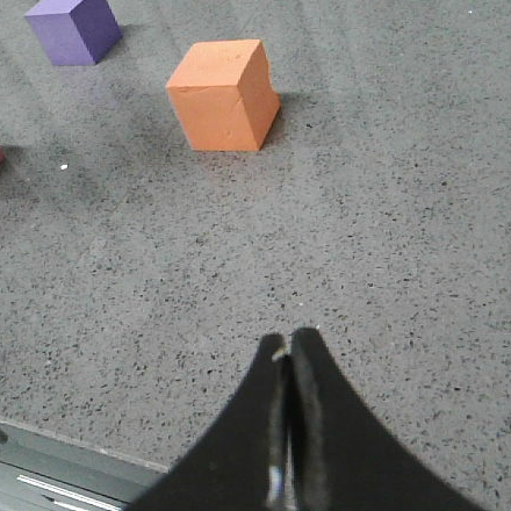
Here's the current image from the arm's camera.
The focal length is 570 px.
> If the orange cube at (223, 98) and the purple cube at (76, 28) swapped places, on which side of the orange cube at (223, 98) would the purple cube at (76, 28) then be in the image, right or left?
right
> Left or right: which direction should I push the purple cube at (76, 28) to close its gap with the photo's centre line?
right
